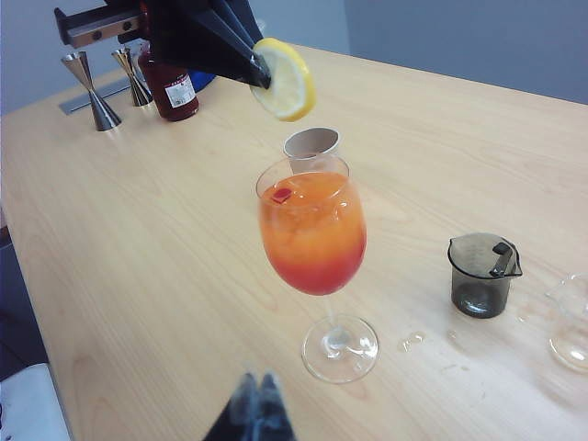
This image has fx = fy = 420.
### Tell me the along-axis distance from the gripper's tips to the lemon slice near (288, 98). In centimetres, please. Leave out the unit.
19.9

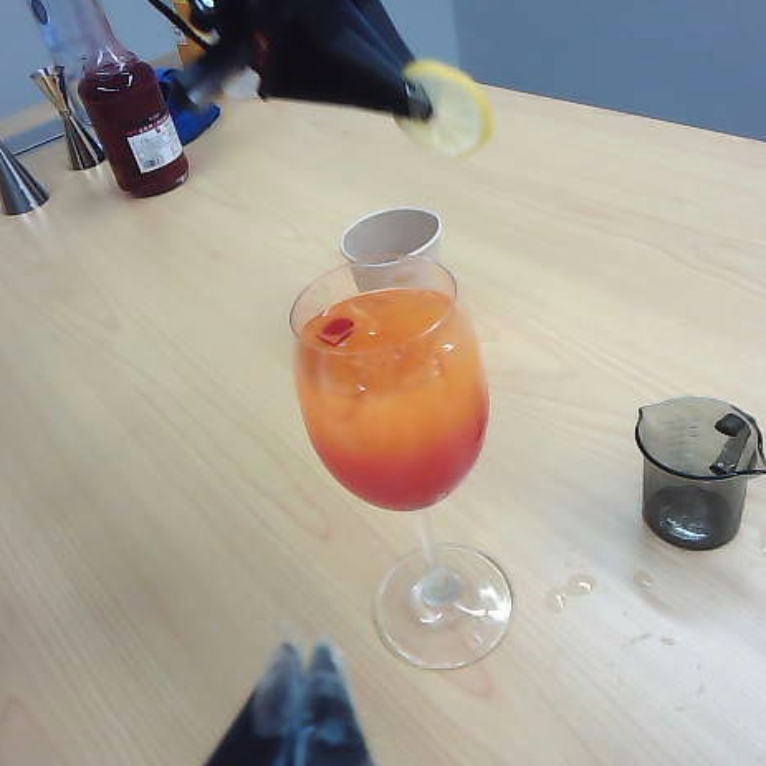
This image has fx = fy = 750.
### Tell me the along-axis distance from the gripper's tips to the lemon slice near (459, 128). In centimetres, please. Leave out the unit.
31.6

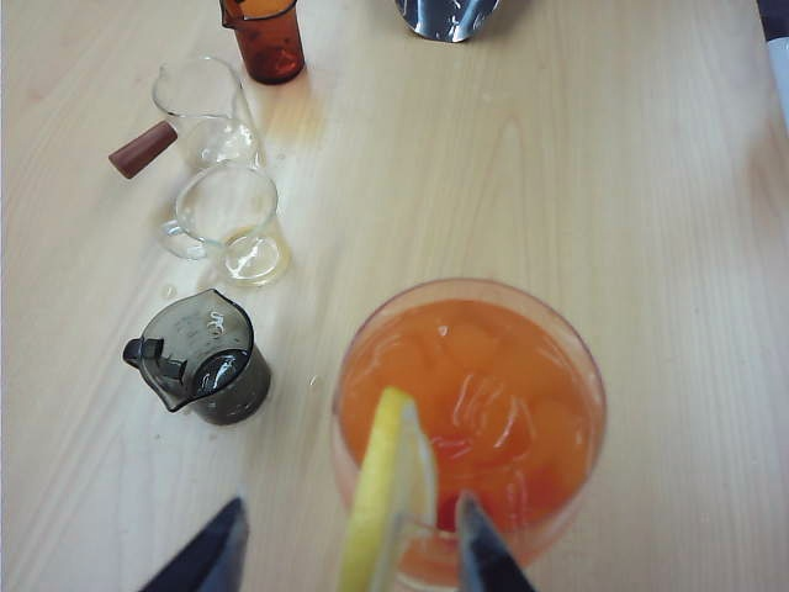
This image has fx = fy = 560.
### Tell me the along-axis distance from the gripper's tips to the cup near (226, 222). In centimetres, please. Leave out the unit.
31.3

